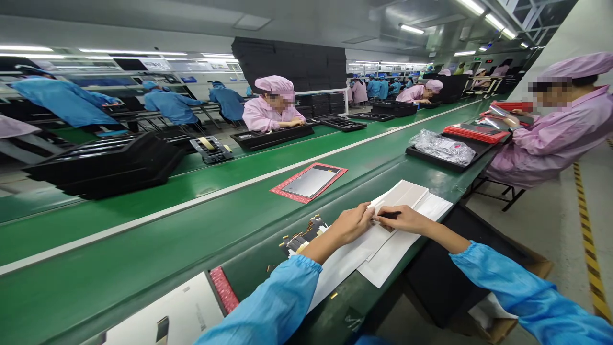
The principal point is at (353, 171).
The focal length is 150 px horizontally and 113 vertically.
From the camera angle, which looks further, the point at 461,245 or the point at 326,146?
the point at 326,146

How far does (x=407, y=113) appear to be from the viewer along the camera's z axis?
61.93 inches

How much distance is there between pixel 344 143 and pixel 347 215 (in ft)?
2.565

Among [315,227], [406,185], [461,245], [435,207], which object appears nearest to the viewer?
[461,245]

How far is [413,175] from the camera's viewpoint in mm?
644

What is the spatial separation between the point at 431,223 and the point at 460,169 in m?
0.485

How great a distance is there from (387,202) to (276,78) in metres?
1.127

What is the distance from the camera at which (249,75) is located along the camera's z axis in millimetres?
1563

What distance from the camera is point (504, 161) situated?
0.996 meters

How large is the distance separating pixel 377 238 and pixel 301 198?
31.1 cm

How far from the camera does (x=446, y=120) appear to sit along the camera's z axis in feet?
6.067

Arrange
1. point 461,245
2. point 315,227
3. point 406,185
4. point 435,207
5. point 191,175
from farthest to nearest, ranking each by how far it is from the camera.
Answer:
point 191,175 > point 406,185 > point 435,207 > point 315,227 > point 461,245

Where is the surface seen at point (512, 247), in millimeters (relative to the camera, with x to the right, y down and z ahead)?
(560, 356, 526)

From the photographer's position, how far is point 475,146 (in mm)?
829

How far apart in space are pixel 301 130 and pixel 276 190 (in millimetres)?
692

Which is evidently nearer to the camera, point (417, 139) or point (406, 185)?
point (406, 185)

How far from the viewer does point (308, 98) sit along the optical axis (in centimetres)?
198.2

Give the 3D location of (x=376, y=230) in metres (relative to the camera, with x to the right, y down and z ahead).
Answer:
(0.060, 0.209, 0.400)

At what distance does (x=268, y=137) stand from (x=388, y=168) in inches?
32.32

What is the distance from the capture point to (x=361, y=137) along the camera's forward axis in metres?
1.124

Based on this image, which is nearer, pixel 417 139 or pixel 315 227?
pixel 315 227

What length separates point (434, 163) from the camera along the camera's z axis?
731 mm

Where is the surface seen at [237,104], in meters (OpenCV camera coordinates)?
(-2.537, -1.941, 3.250)
